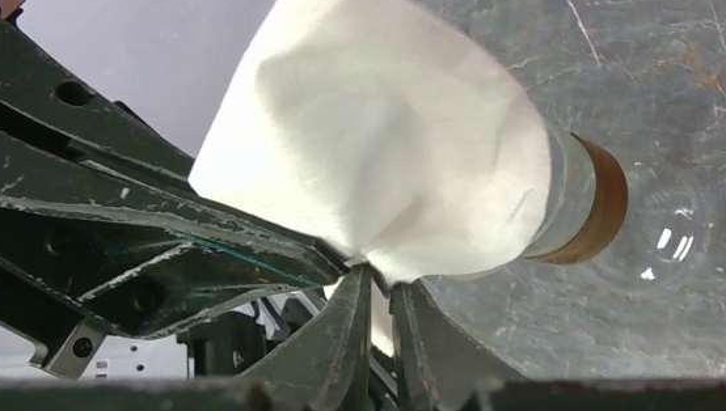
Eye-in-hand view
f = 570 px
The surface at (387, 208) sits 129 mm from the camera.
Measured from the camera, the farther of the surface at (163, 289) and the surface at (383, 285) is the surface at (163, 289).
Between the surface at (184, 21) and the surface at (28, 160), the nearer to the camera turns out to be the surface at (28, 160).
